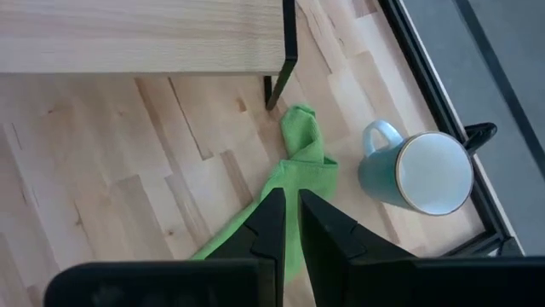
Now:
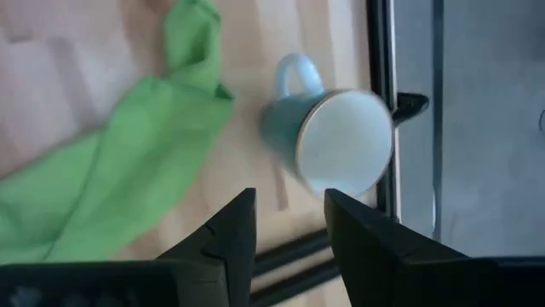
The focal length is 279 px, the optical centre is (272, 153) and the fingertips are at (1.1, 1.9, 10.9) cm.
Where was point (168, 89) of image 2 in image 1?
[292, 166]
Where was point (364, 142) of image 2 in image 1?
[446, 168]
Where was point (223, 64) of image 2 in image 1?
[324, 141]
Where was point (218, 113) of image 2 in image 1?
[329, 175]
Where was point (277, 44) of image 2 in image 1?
[356, 121]
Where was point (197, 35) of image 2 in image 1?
[305, 127]
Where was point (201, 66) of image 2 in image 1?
[311, 146]
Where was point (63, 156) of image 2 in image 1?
[233, 226]
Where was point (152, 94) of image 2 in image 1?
[284, 172]
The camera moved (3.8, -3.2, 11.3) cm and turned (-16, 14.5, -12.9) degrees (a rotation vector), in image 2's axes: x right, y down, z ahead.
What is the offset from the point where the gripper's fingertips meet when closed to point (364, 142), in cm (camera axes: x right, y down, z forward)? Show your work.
Same point in image 1: (446, 168)
Lens distortion: small
With the camera's turn undone = (446, 168) rotated by (16, -14.5, 12.9) degrees = (362, 120)
Parallax in y = 120 - 142 = -22 px
Pixels from centre = 120 - 153 = -33 px
Depth = (focal length * move down - pixels from centre * move ahead) / parallax = (279 * (-3.2) - (-33) * 11.3) / (-22) = (-892.8 - (-372.9)) / (-22) = -519.9 / (-22) = 23.6 cm
Right of the camera = (x - centre x) * depth / focal length = (364 - 272) * 23.6 / 279 = 7.8 cm
Down from the camera = (y - centre y) * depth / focal length = (142 - 153) * 23.6 / 279 = -0.9 cm
Offset = (right, down, depth) - fingertips = (7.8, -0.9, 23.6) - (1.1, 1.9, 10.9) = (6.7, -2.8, 12.7) cm
Between the fingers? no
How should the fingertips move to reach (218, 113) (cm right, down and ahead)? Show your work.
Same point in image 1: (329, 175)
Lens distortion: small
With the camera's turn undone = (329, 175) rotated by (16, -14.5, 12.9) degrees = (261, 101)
Parallax in x = 261 - 218 = 43 px
Pixels from centre = 261 - 272 = -11 px
Depth = (focal length * move right - pixels from centre * move ahead) / parallax = (279 * 3.8 - (-11) * 11.3) / 43 = (1060.2 - (-124.3)) / 43 = 1184.5 / 43 = 27.5 cm
Right of the camera = (x - centre x) * depth / focal length = (218 - 272) * 27.5 / 279 = -5.3 cm
Down from the camera = (y - centre y) * depth / focal length = (113 - 153) * 27.5 / 279 = -3.9 cm
Offset = (right, down, depth) - fingertips = (-5.3, -3.9, 27.5) - (1.1, 1.9, 10.9) = (-6.4, -5.8, 16.6) cm
Between the fingers? no
